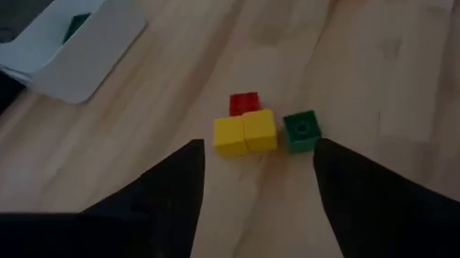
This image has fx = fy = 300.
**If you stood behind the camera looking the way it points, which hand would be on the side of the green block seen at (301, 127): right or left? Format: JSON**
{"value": "right"}

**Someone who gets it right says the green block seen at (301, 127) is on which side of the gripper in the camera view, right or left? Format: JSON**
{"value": "right"}

